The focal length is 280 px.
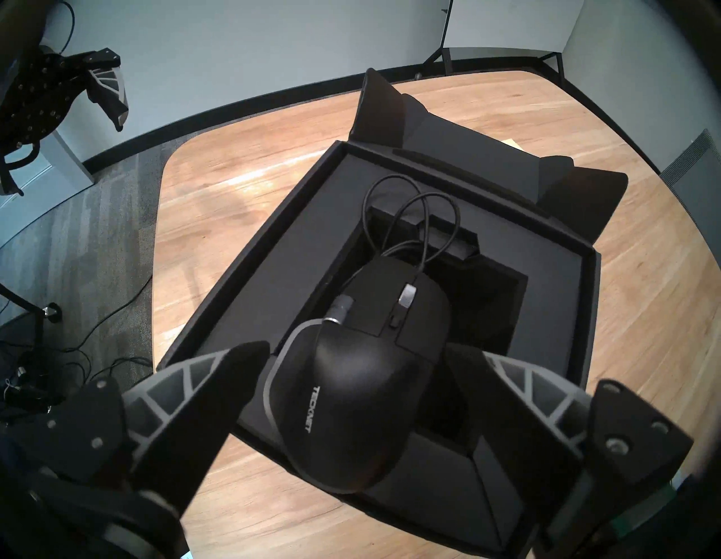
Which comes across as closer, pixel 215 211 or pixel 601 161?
pixel 215 211

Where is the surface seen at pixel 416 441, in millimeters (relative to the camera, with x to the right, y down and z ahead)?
(31, 88, 135)

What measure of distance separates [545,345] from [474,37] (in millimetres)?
2063

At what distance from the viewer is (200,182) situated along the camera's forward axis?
40.0 cm

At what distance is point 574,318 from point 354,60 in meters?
1.987

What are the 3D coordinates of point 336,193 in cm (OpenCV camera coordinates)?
(-1.5, -6.0, 20.5)

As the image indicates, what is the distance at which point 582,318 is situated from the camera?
6.40 inches

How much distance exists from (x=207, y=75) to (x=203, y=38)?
220 mm

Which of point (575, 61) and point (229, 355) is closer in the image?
point (229, 355)

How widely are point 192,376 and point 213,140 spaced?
495 millimetres

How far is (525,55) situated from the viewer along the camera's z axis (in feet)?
6.518

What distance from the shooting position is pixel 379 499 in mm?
121

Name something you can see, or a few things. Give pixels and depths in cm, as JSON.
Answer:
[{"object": "insert", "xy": [312, 250], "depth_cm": 18.2}]

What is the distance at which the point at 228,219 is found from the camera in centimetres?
37.0

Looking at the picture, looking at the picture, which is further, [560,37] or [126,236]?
[560,37]

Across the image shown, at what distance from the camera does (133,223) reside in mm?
1270

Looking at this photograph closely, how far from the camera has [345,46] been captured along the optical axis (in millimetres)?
1488

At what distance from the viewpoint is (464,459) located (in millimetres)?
130
